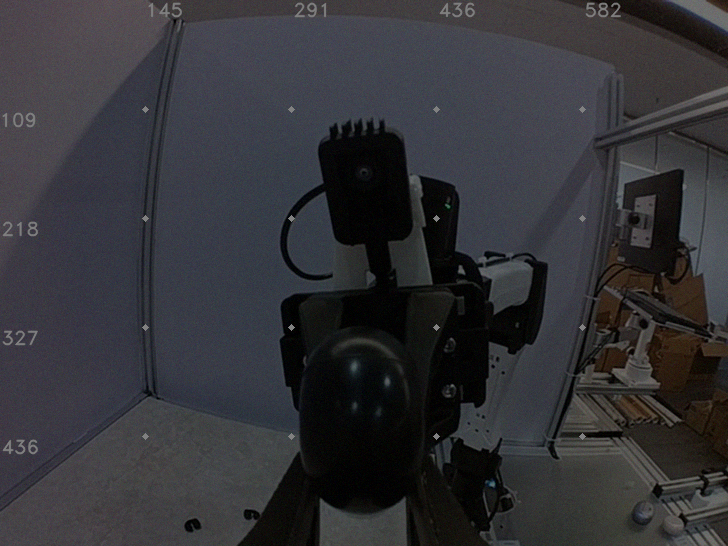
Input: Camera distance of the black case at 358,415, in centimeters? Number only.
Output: 6.4
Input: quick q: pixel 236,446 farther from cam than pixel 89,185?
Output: Yes.
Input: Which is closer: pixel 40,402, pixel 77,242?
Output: pixel 40,402
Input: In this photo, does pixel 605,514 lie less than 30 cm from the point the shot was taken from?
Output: No.
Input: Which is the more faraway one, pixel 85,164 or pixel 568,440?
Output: pixel 568,440
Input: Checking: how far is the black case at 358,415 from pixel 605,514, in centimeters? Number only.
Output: 82.5
